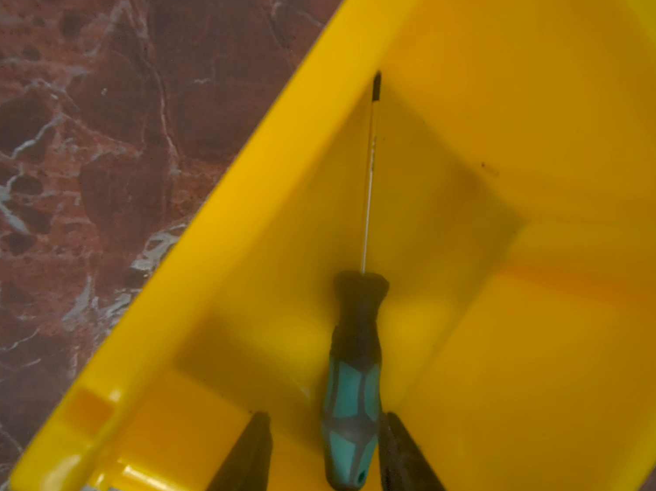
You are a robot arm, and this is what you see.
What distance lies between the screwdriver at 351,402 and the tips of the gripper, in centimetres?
1.9 centimetres.
